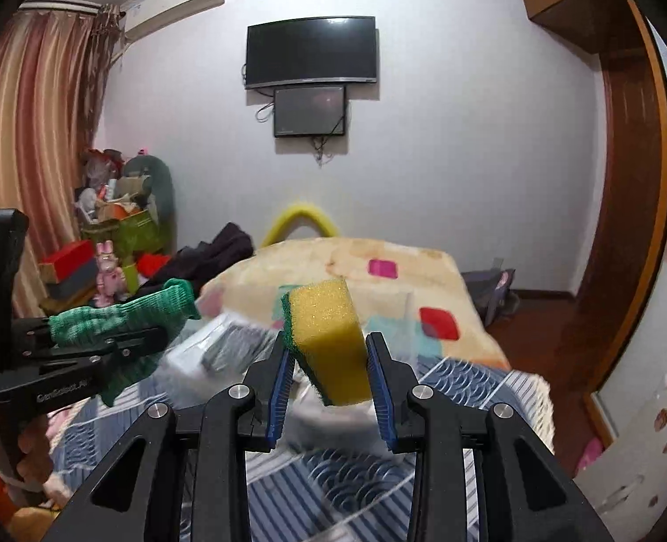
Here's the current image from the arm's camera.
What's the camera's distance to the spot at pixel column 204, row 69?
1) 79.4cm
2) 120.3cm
2)
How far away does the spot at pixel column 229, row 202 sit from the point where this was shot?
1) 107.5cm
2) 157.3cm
2)
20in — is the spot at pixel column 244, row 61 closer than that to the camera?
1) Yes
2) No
2)
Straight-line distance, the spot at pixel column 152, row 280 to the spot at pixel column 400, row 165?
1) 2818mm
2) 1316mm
2)
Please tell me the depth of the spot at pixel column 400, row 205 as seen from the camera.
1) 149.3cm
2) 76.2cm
1)
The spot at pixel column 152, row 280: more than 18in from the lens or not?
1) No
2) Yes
2)
